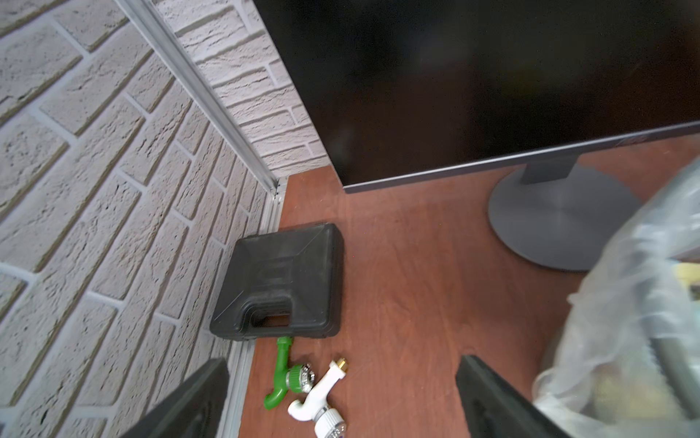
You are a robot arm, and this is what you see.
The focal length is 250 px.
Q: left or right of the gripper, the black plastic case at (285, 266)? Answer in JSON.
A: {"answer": "left"}
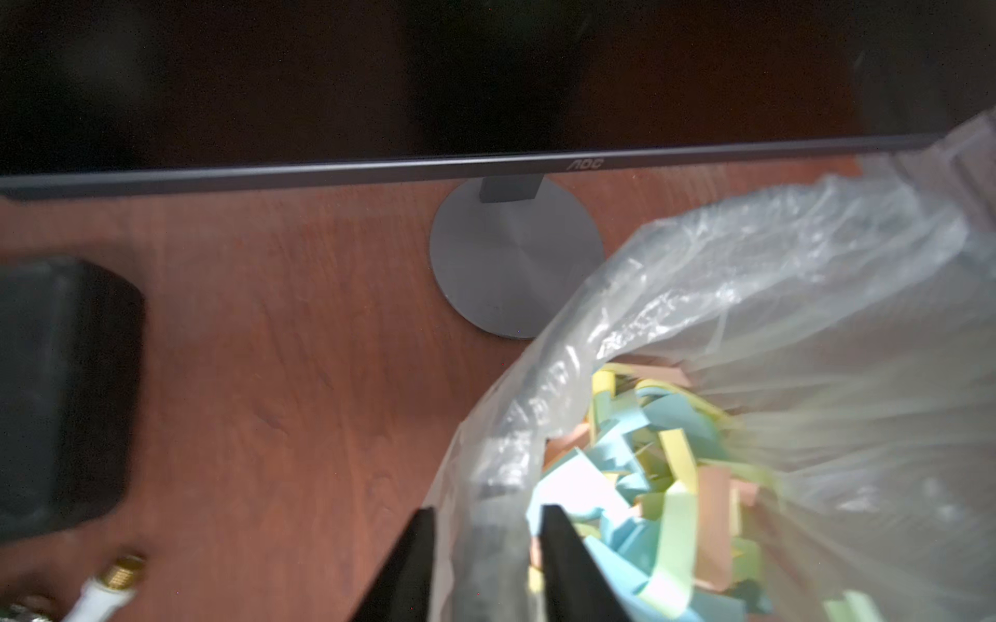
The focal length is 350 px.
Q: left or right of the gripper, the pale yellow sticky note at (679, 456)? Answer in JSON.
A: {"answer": "right"}
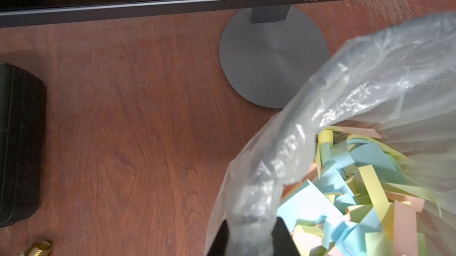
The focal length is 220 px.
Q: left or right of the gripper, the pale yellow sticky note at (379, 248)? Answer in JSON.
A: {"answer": "right"}
